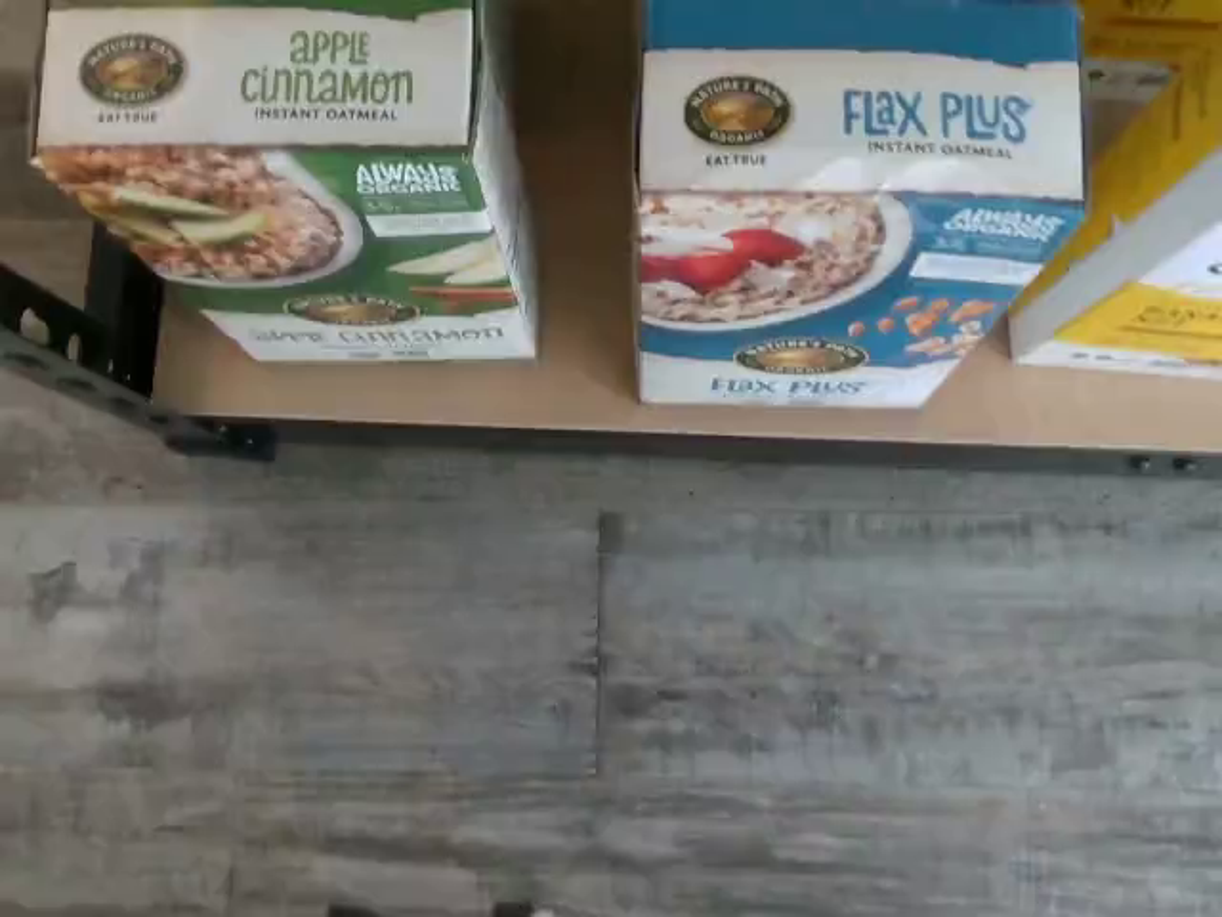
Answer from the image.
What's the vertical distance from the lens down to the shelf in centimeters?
51.0 centimeters
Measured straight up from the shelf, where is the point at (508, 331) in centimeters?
5.0 centimeters
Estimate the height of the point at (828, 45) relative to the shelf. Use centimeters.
20.2 centimeters
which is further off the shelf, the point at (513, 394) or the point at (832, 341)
the point at (832, 341)
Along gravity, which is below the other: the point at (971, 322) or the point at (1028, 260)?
the point at (971, 322)
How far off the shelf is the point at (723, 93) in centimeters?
20.3 centimeters
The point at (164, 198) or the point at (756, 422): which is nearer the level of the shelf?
the point at (756, 422)
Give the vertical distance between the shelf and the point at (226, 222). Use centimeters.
16.6 centimeters
